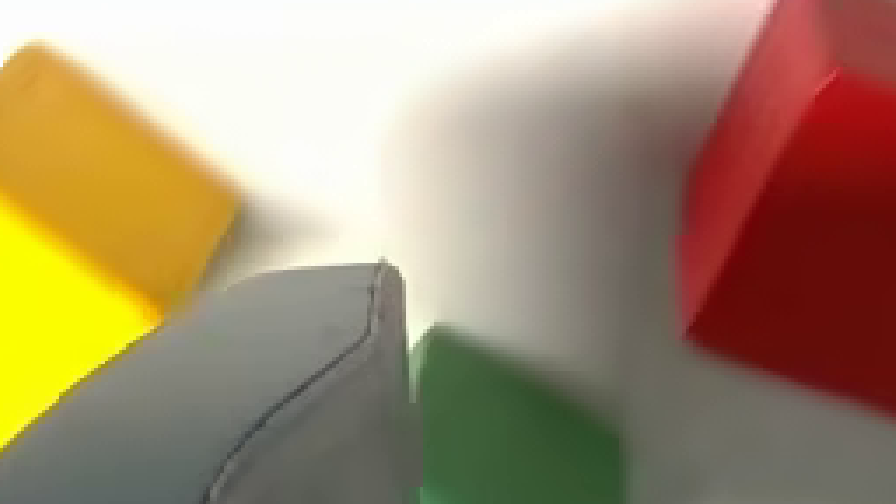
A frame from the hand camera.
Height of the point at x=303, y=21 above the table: 0.0 in
